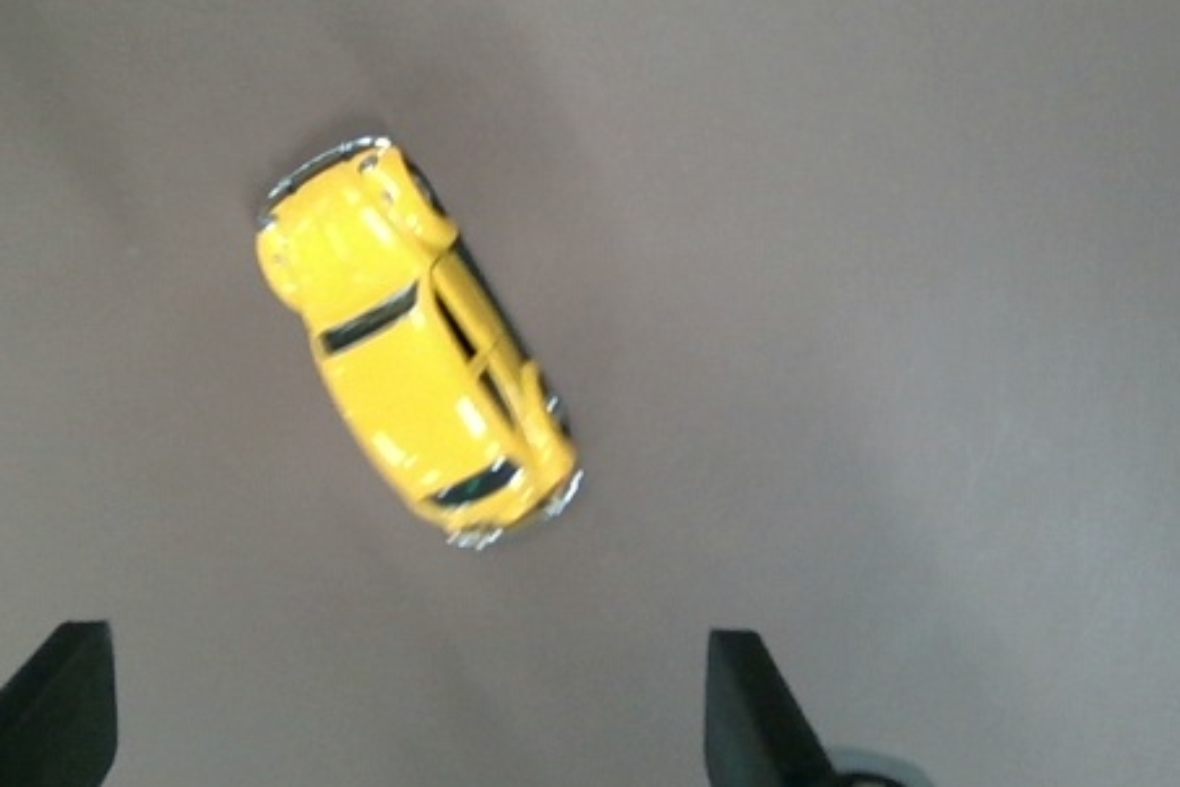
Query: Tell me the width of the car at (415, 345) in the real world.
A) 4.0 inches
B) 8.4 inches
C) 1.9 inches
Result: C)
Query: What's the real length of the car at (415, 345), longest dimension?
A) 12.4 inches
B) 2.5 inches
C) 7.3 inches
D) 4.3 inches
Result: D)
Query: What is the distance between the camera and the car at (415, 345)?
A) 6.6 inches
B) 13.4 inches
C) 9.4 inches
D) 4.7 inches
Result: C)
